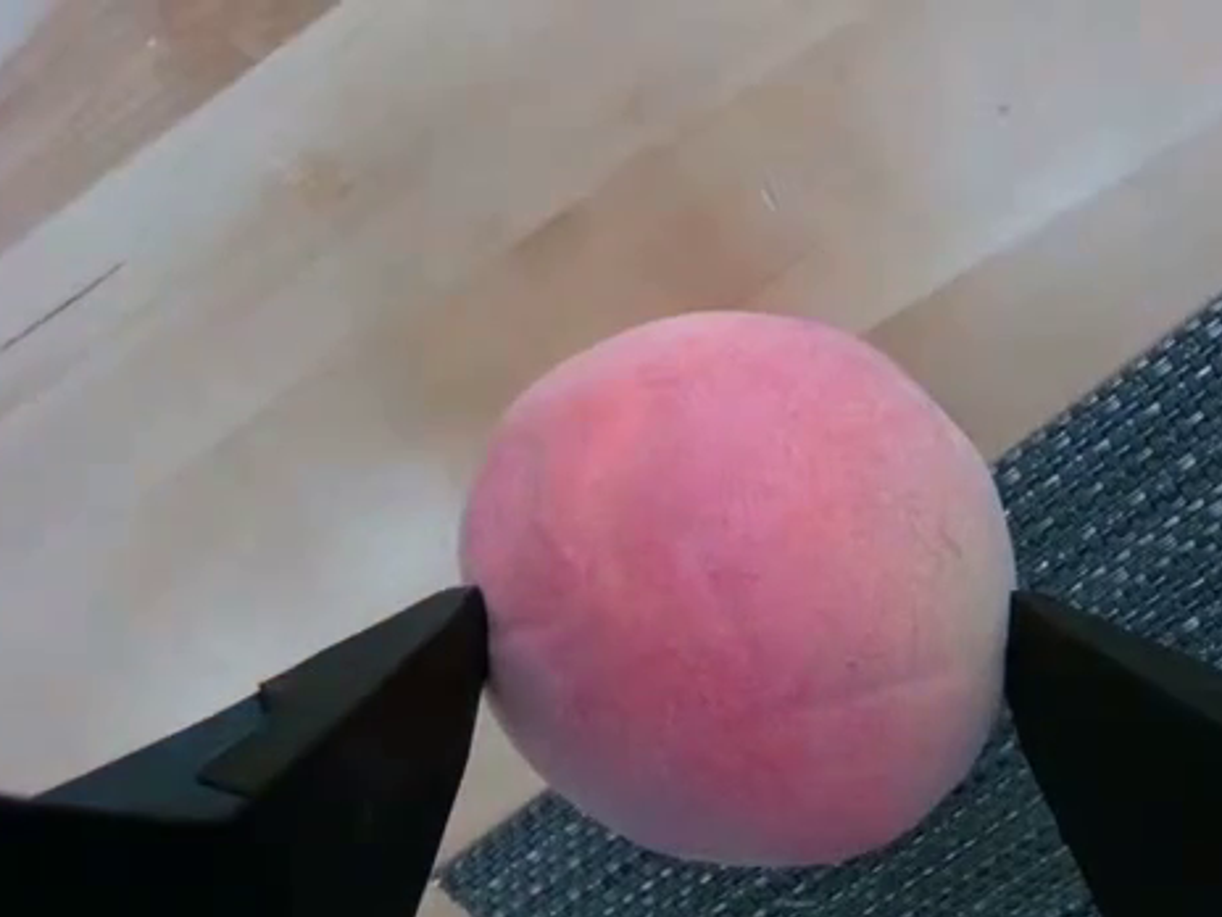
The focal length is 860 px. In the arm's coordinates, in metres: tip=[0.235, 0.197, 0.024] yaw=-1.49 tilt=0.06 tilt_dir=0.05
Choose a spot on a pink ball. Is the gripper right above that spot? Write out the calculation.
Pink ball: at (738, 586)
Spot straight below the gripper: (761, 629)
Offset right in the picture ≈ -0.004 m
Offset up in the picture ≈ 0.011 m
Picture right, in the arm's axes = (cos(yaw), sin(yaw)) = (cos(-1.49), sin(-1.49)) = (0.081, -0.997)
Picture up, in the arm's axes = (-sin(yaw), cos(yaw)) = (0.997, 0.081)
Move = offset right * picture right + offset up * picture up = -0.004 * (0.081, -0.997) + 0.011 * (0.997, 0.081) = (0.011, 0.005) m
New position = tip + move = (0.235, 0.197) + (0.011, 0.005) = (0.246, 0.202) m
Distance to move = sqrt(0.011^2 + 0.005^2) = 0.012 m
Lined up (within 0.02 m)? 0.012 < 0.02, so yes
